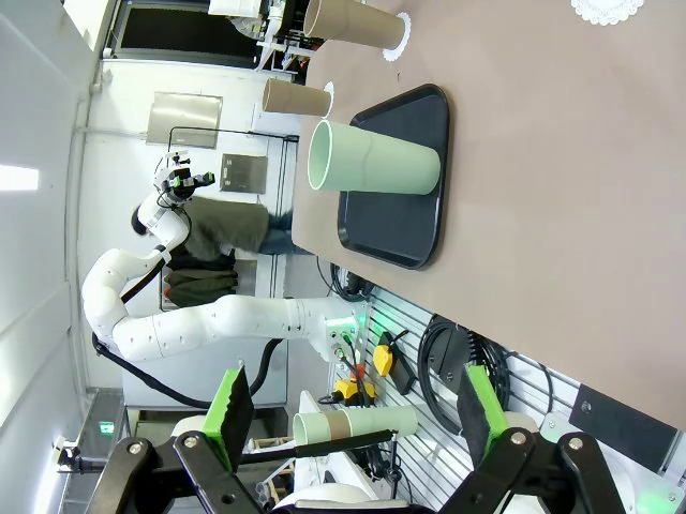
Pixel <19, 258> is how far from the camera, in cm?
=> 231.3
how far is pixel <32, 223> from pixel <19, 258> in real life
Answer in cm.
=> 37.9
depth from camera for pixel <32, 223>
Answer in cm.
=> 252.8
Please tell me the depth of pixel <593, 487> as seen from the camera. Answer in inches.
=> 2.7
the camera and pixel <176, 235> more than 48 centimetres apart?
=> yes
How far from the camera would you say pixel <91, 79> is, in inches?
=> 131.9
